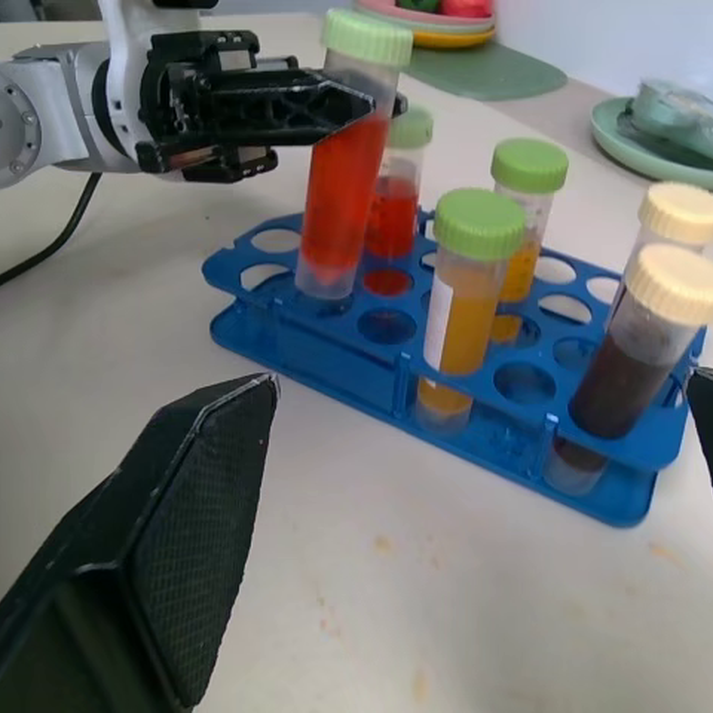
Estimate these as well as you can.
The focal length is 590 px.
The span of the green cap near x=480, y=223 from edge to edge is 3 centimetres.
The green cap near x=480, y=223 lies at roughly 22 centimetres from the camera.
The distance from the blue rack near x=354, y=348 to the green cap near x=480, y=223 is 9 centimetres.
